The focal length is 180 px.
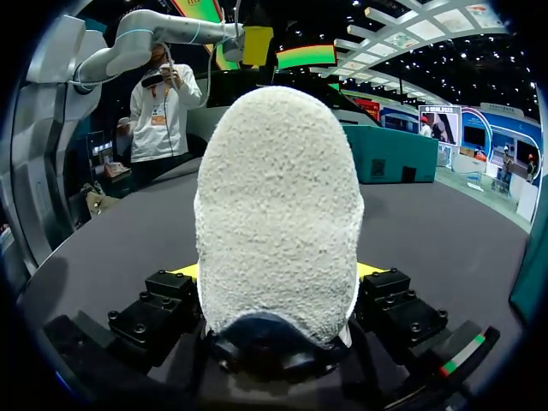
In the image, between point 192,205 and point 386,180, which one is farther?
point 386,180

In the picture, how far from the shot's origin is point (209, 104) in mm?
2273

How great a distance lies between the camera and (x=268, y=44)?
0.396ft

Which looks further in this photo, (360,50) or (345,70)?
(345,70)

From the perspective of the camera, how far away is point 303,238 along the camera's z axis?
0.054 m

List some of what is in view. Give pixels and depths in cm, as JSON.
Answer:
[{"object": "shoe", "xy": [278, 198], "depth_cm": 5.6}]

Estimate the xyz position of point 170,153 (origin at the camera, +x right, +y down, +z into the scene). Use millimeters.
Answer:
(-615, -249, 893)

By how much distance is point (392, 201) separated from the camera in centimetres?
29.8

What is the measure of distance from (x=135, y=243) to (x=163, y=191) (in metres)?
0.241

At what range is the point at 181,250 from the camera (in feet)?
0.584

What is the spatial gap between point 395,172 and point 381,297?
1.423 feet

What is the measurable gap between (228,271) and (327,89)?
2.975 metres

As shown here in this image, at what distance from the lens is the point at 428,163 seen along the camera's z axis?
398 millimetres

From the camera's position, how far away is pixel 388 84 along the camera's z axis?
5.023m

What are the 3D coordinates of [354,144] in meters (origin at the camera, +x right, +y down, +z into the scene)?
(0.200, -0.137, 0.430)

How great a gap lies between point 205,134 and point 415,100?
774.8 cm

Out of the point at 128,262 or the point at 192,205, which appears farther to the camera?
the point at 192,205

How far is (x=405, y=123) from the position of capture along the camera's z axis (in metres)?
4.830
